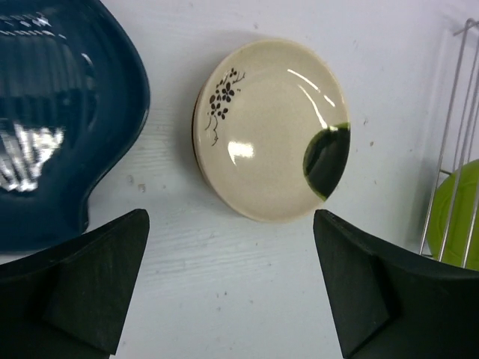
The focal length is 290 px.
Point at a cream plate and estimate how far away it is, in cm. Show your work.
Location: (266, 127)
Endpoints: (271, 39), (271, 221)
Size in the image = 221 − 39 = 182 px
True size ≈ 14.9 cm
Depth = focal length × true size / size in the image = 290 × 14.9 / 182 = 23.7 cm
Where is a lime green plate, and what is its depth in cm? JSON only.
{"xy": [463, 217], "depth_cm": 31.7}
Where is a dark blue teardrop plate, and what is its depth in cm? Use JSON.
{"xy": [52, 112], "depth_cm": 17.8}
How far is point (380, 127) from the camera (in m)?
0.35
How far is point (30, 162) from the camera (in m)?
0.18
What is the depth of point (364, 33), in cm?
32.6
